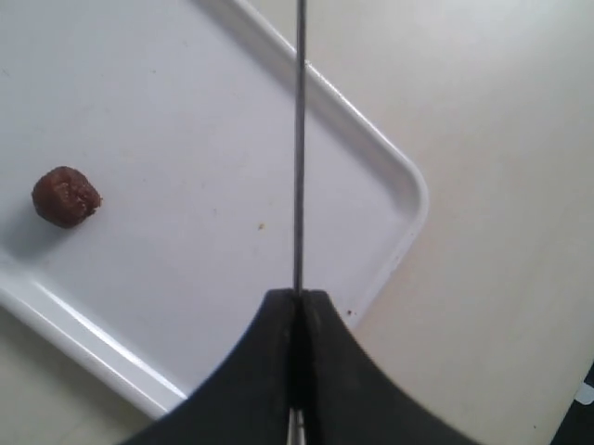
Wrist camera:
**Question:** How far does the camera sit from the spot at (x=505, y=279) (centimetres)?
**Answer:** 30.2 cm

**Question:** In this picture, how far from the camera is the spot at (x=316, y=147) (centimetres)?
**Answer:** 27.0 cm

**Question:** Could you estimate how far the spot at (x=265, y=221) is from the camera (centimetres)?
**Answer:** 25.5 cm

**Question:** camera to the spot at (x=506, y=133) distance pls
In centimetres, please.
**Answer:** 31.6 cm

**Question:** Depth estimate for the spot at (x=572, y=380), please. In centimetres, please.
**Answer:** 30.9 cm

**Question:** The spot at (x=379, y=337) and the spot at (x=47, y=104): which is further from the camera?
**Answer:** The spot at (x=379, y=337)

